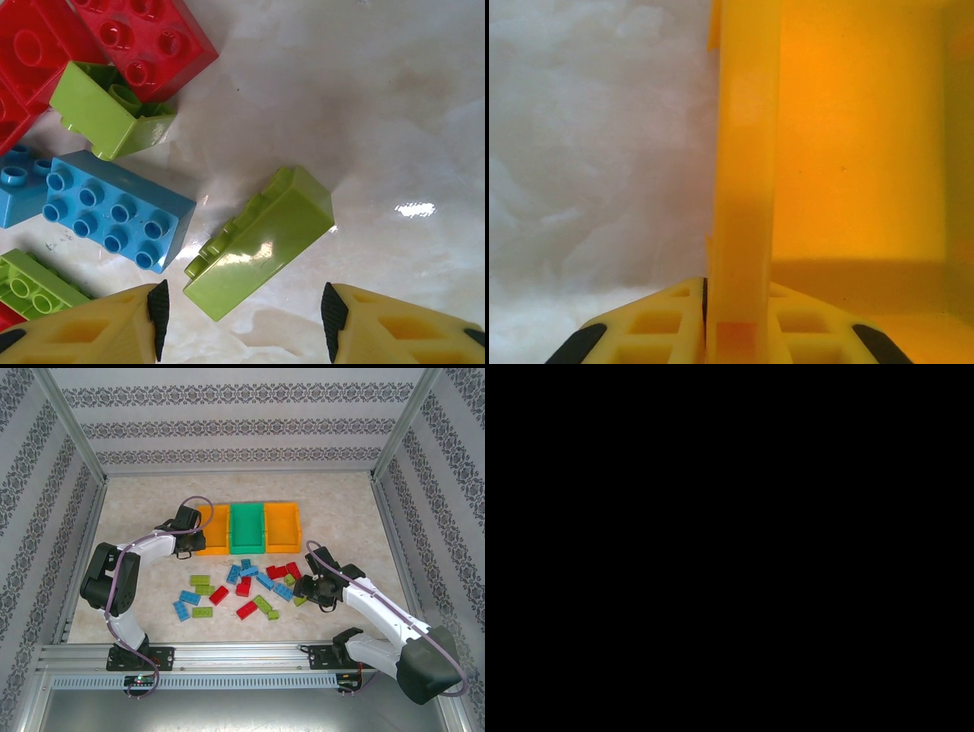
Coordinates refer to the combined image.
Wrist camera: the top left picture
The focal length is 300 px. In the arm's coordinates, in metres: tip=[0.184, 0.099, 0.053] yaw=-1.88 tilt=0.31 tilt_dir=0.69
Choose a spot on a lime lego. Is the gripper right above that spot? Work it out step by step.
Lime lego: pixel (261, 242)
Going straight down, the gripper lands at: (256, 269)
Offset right in the picture ≈ 0.002 m
Offset up in the picture ≈ 0.011 m
Picture right, in the arm's axes = (cos(yaw), sin(yaw)) = (cos(-1.88), sin(-1.88)) = (-0.304, -0.953)
Picture up, in the arm's axes = (-sin(yaw), cos(yaw)) = (0.953, -0.304)
Move = offset right × picture right + offset up × picture up = 0.002 × (-0.304, -0.953) + 0.011 × (0.953, -0.304) = (0.010, -0.005) m
New position = tip + move = (0.184, 0.099) + (0.010, -0.005) = (0.194, 0.094) m
Length of the move = √(0.010² + (-0.005)²) = 0.011 m
Lined up (within 0.02 m)? 0.011 < 0.02, so yes
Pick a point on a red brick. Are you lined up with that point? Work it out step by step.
Red brick: pixel (144, 42)
Going straight down, the gripper lands at: (256, 269)
Offset right in the picture ≈ -0.043 m
Offset up in the picture ≈ 0.080 m
Picture right, in the arm's axes = (cos(yaw), sin(yaw)) = (cos(-1.88), sin(-1.88)) = (-0.304, -0.953)
Picture up, in the arm's axes = (-sin(yaw), cos(yaw)) = (0.953, -0.304)
Move = offset right × picture right + offset up × picture up = -0.043 × (-0.304, -0.953) + 0.080 × (0.953, -0.304) = (0.089, 0.017) m
New position = tip + move = (0.184, 0.099) + (0.089, 0.017) = (0.273, 0.116) m
Length of the move = √(0.089² + 0.017²) = 0.091 m
Lined up (within 0.02 m)? 0.091 ≥ 0.02, so no
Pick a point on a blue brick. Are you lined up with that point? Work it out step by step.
Blue brick: pixel (117, 216)
Going straight down, the gripper lands at: (256, 269)
Offset right in the picture ≈ -0.062 m
Offset up in the picture ≈ 0.012 m
Picture right, in the arm's axes = (cos(yaw), sin(yaw)) = (cos(-1.88), sin(-1.88)) = (-0.304, -0.953)
Picture up, in the arm's axes = (-sin(yaw), cos(yaw)) = (0.953, -0.304)
Move = offset right × picture right + offset up × picture up = -0.062 × (-0.304, -0.953) + 0.012 × (0.953, -0.304) = (0.030, 0.055) m
New position = tip + move = (0.184, 0.099) + (0.030, 0.055) = (0.214, 0.154) m
Length of the move = √(0.030² + 0.055²) = 0.063 m
Lined up (within 0.02 m)? 0.063 ≥ 0.02, so no
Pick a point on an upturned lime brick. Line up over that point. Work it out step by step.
Upturned lime brick: pixel (106, 114)
Going straight down, the gripper lands at: (256, 269)
Offset right in the picture ≈ -0.053 m
Offset up in the picture ≈ 0.055 m
Picture right, in the arm's axes = (cos(yaw), sin(yaw)) = (cos(-1.88), sin(-1.88)) = (-0.304, -0.953)
Picture up, in the arm's axes = (-sin(yaw), cos(yaw)) = (0.953, -0.304)
Move = offset right × picture right + offset up × picture up = -0.053 × (-0.304, -0.953) + 0.055 × (0.953, -0.304) = (0.069, 0.034) m
New position = tip + move = (0.184, 0.099) + (0.069, 0.034) = (0.253, 0.133) m
Length of the move = √(0.069² + 0.034²) = 0.077 m
Lined up already (within 0.02 m)? 0.077 ≥ 0.02, so no
